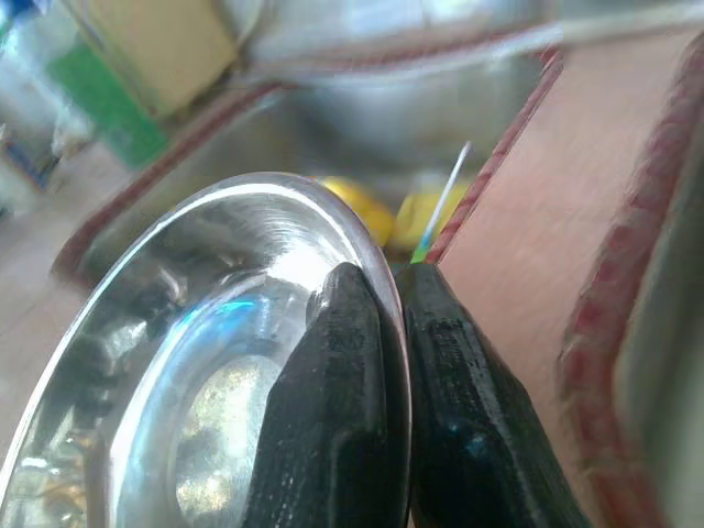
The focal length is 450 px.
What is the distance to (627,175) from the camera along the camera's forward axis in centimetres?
19.0

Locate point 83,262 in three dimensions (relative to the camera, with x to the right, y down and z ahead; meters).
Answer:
(-0.259, 0.005, 0.426)

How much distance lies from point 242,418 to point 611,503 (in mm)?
108

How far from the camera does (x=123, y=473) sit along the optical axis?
0.530 ft

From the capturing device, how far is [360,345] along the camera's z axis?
67mm

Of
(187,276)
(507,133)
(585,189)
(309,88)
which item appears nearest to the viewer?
(187,276)

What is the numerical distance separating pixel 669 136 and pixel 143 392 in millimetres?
249

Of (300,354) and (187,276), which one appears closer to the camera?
(300,354)

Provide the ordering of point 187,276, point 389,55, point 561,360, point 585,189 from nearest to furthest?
point 561,360 → point 187,276 → point 585,189 → point 389,55

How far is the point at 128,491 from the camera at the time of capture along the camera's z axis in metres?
0.158

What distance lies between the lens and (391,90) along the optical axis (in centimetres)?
44.0

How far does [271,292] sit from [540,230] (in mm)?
116

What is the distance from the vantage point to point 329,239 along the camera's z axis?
0.391 ft

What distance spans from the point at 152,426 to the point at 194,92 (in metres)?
0.519

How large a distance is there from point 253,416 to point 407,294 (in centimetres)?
8.4

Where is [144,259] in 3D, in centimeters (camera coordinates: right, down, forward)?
(-7.8, 0.1, 16.6)

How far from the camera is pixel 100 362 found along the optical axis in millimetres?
169

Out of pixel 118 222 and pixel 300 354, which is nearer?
pixel 300 354

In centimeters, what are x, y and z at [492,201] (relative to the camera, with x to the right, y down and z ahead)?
(6.9, -2.7, 21.7)

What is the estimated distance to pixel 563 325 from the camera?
15.3 cm

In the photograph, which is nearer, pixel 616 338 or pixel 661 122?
pixel 616 338

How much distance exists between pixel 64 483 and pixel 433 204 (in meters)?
0.371

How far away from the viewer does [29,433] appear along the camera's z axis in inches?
6.04
